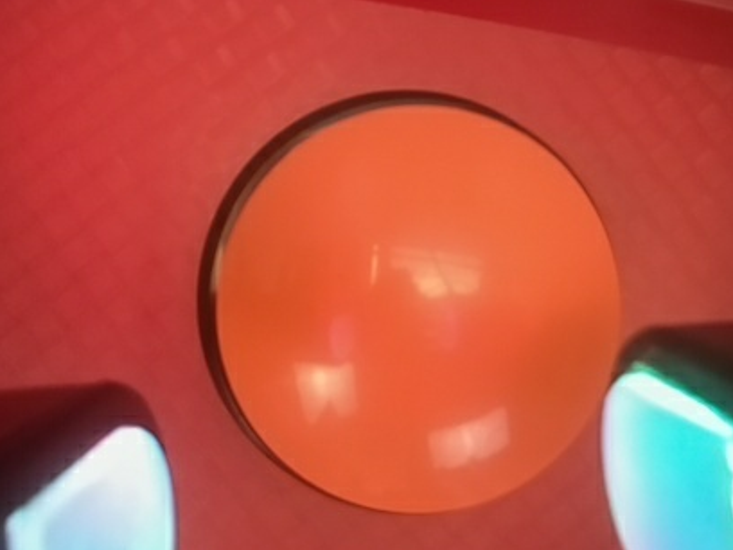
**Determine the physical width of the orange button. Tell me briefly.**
For the orange button, the width is 7.1 centimetres.

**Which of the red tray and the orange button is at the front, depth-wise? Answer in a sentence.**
Depth-wise, of the red tray and the orange button, the nearer is the orange button.

